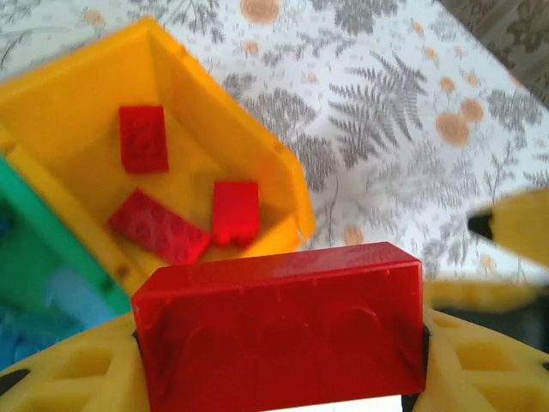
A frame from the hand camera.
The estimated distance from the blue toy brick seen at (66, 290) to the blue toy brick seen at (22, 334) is 3 cm.
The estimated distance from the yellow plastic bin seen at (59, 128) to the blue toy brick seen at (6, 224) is 7 cm.
